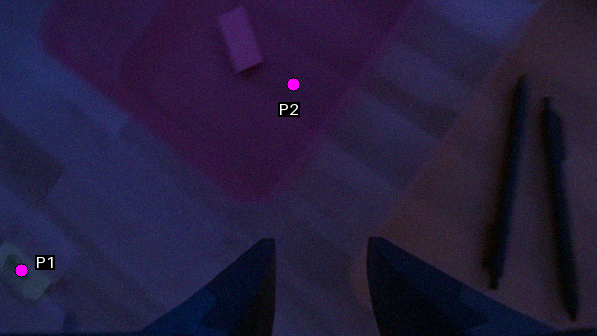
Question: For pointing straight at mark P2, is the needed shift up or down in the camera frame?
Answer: up

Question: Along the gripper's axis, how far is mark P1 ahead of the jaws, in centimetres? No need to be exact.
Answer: 16

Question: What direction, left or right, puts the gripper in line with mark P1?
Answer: left

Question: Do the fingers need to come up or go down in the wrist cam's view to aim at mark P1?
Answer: down

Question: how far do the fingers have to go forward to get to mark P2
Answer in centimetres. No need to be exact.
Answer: 20

